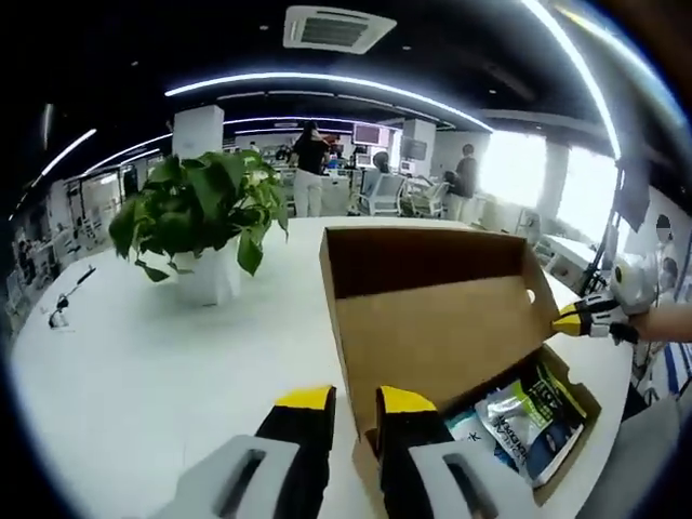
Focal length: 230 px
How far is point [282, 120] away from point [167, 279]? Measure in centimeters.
649.2

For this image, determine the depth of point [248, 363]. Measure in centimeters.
28.8

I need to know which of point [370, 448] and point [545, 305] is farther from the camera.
point [545, 305]

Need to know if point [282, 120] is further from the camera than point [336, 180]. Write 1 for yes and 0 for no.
1

